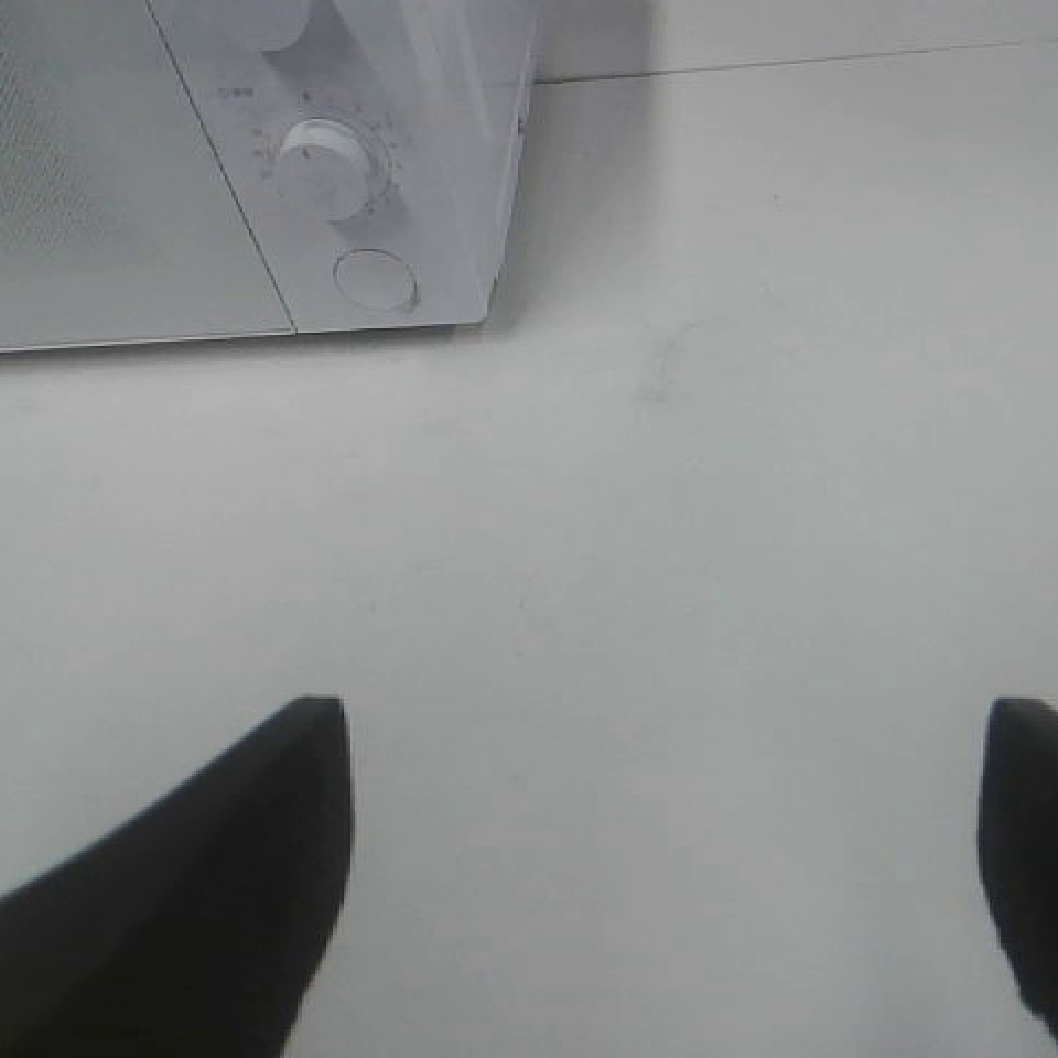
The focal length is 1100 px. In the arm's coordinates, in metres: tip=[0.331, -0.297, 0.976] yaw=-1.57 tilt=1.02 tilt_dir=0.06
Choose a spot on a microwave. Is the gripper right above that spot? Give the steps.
Microwave: pixel (230, 179)
Going straight down, the gripper lands: below the image
Offset right in the image ≈ -0.192 m
Offset up in the image ≈ 0.337 m
Image right, in the arm's axes = (cos(yaw), sin(yaw)) = (cos(-1.57), sin(-1.57)) = (0.001, -1.000)
Image up, in the arm's axes = (-sin(yaw), cos(yaw)) = (1.000, 0.001)
Move = offset right × image right + offset up × image up = -0.192 × (0.001, -1.000) + 0.337 × (1.000, 0.001) = (0.337, 0.192) m
Target = tip + move = (0.331, -0.297) + (0.337, 0.192) = (0.668, -0.105) m
Length of the move = √(0.337² + 0.192²) = 0.388 m
Lined up (within 0.02 m)? 0.388 ≥ 0.02, so no
